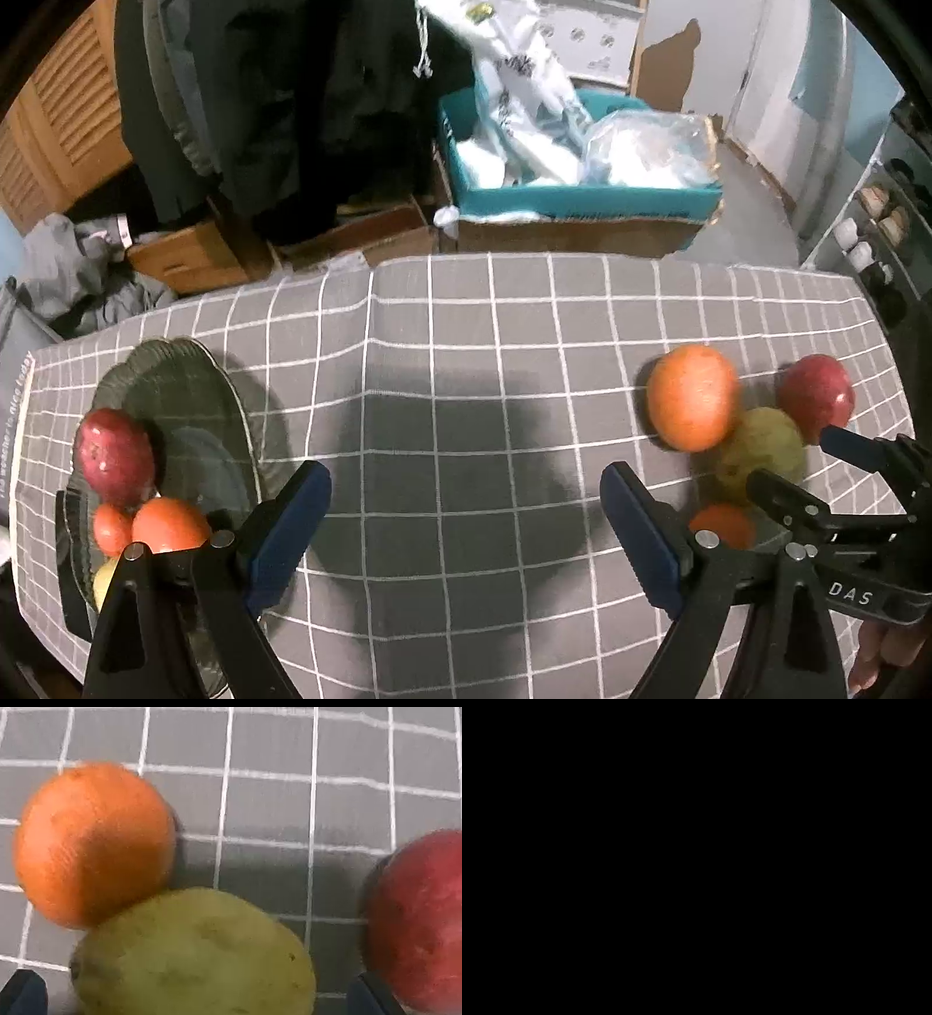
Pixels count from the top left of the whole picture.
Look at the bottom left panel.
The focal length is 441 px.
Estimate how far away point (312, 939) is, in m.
0.180
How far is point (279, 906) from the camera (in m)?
0.186
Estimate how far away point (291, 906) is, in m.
0.186
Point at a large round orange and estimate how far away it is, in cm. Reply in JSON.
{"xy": [93, 845], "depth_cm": 14.2}
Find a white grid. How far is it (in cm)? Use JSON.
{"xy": [287, 736], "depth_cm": 20.1}
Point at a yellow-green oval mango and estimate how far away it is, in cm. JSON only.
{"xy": [194, 984], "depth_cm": 11.8}
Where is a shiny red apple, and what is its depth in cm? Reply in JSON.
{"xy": [454, 921], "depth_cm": 12.1}
